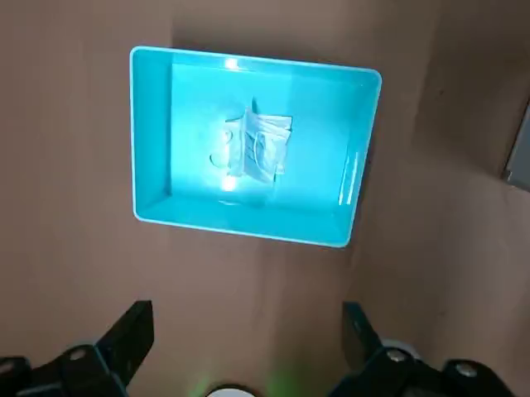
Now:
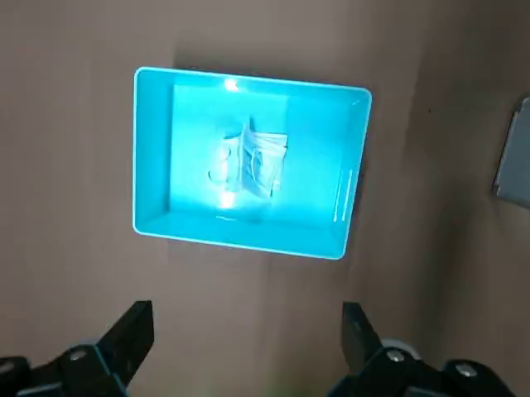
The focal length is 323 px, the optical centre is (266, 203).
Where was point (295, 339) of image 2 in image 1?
[297, 324]
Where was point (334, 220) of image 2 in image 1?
[339, 206]
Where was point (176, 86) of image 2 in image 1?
[175, 66]
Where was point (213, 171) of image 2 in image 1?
[214, 155]
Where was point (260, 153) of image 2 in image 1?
[263, 136]
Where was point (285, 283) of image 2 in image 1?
[288, 269]
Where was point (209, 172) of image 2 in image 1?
[210, 156]
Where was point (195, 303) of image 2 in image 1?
[198, 288]
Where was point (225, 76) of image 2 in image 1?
[225, 56]
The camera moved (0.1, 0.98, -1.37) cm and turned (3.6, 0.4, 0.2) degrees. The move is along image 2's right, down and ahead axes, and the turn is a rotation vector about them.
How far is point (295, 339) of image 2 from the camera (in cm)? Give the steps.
In image 1: (297, 324)
Lens distortion: small
Corrected for the turn = (297, 324) rotated by (-3.6, -0.4, -0.2) degrees = (296, 348)
Shift in y = 348 − 339 = 9 px, too small to triangulate
Depth by eye ≈ 61.3 cm
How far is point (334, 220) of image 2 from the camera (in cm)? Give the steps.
In image 1: (339, 206)
Lens distortion: small
Corrected for the turn = (339, 206) rotated by (-3.6, -0.4, -0.2) degrees = (337, 226)
Shift in y = 226 − 220 = 6 px, too small to triangulate
Depth by eye ≈ 53.6 cm
